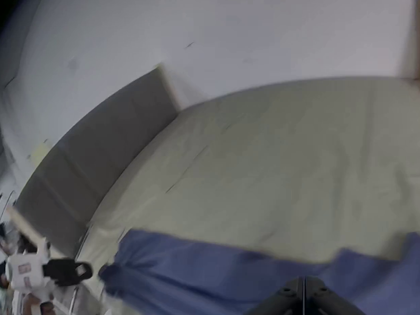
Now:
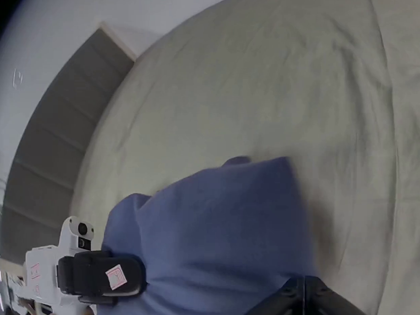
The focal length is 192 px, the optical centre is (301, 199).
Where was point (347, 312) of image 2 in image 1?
on the gripper
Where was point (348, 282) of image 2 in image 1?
hidden
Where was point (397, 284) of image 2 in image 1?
hidden
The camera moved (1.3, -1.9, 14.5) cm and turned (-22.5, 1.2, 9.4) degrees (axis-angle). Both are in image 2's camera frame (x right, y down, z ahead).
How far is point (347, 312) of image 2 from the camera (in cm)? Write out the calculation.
In image 1: it moves with the camera, so can't triangulate
Depth by eye ~ 6.9 cm
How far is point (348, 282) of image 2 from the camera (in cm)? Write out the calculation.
In image 1: hidden, so can't triangulate
Depth by eye ~ 13.1 cm
